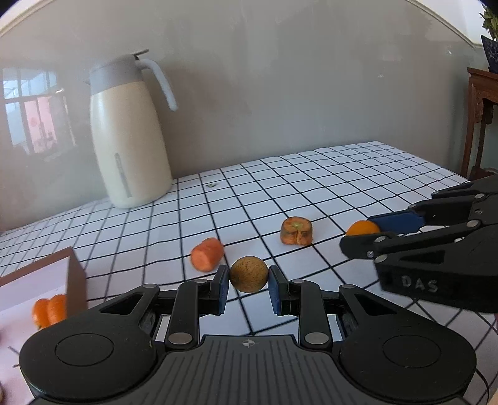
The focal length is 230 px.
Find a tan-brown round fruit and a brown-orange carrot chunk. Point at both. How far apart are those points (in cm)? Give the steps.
Tan-brown round fruit: pixel (248, 274), depth ≈ 13.8 cm
Brown-orange carrot chunk: pixel (206, 255), depth ≈ 22.0 cm
Gap in the image plane ≈ 4.1 cm
Depth gap = 22.0 - 13.8 = 8.2 cm
Straight-line distance = sqrt(gap in the image plane^2 + depth gap^2) = sqrt(4.1^2 + 8.2^2) = 9.2 cm
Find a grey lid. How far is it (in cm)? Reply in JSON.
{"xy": [120, 70], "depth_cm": 27.9}
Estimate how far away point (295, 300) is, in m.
0.098
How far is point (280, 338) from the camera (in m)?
0.062
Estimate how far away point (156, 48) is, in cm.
35.6
